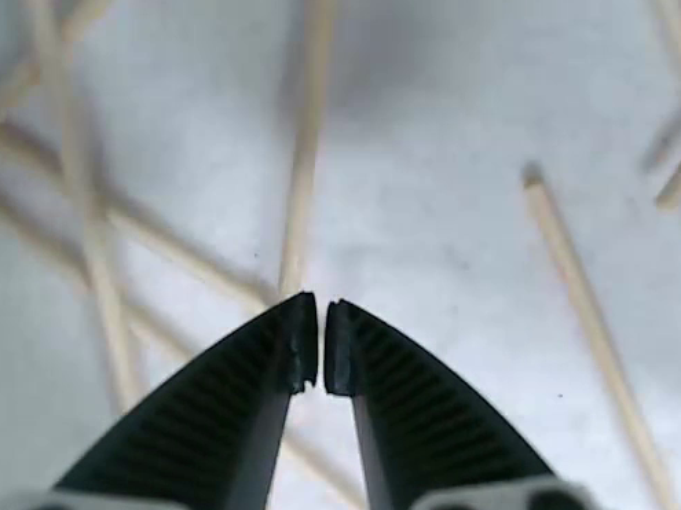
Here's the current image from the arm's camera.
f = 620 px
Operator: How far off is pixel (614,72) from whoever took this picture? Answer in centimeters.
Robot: 16.0 centimeters
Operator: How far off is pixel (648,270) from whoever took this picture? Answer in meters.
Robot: 0.181 meters
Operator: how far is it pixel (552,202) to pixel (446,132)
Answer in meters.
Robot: 0.036 meters
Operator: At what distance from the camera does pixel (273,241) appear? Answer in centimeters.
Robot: 16.4 centimeters
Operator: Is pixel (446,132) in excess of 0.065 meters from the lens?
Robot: Yes
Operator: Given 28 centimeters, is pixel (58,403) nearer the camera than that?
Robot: Yes
